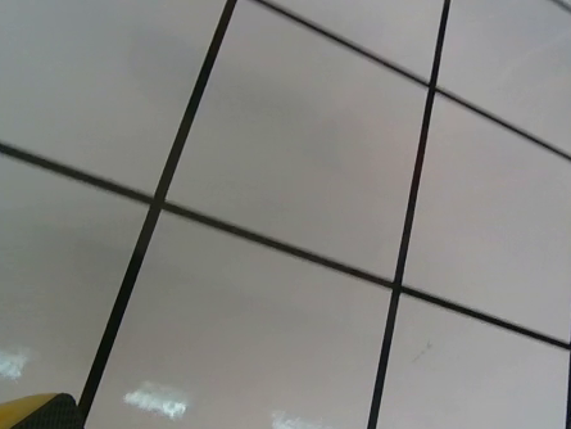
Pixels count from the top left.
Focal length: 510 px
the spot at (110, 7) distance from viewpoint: 0.196 meters
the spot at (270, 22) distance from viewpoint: 0.219 meters
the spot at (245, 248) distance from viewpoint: 0.188 meters
